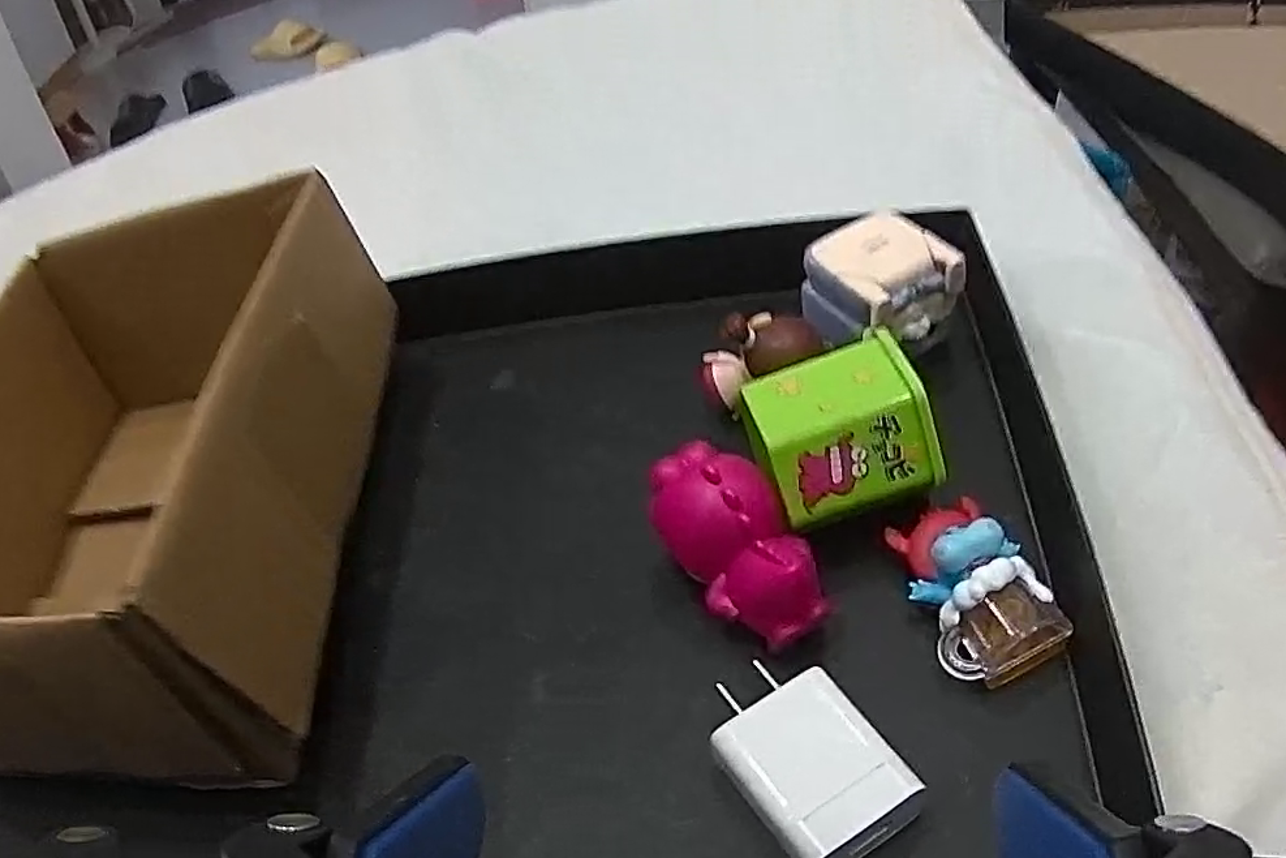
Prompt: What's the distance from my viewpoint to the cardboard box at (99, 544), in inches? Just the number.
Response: 13.1

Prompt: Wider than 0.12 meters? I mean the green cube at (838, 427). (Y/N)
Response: N.

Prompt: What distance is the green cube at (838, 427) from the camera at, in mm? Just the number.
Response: 280

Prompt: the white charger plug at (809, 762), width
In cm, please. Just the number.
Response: 5.0

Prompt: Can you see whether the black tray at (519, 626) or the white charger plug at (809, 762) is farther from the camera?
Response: black tray

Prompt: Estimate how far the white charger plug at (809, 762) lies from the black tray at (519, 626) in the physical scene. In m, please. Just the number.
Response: 0.110

